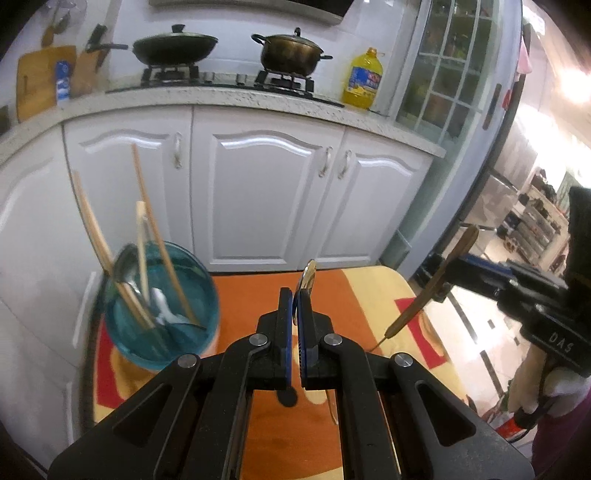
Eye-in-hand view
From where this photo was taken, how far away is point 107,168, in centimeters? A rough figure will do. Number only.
50
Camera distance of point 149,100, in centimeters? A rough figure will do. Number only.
41
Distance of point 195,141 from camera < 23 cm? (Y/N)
N.
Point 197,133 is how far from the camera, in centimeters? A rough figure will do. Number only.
53
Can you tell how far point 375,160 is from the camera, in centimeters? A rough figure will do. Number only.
73
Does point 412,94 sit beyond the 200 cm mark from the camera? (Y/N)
N.
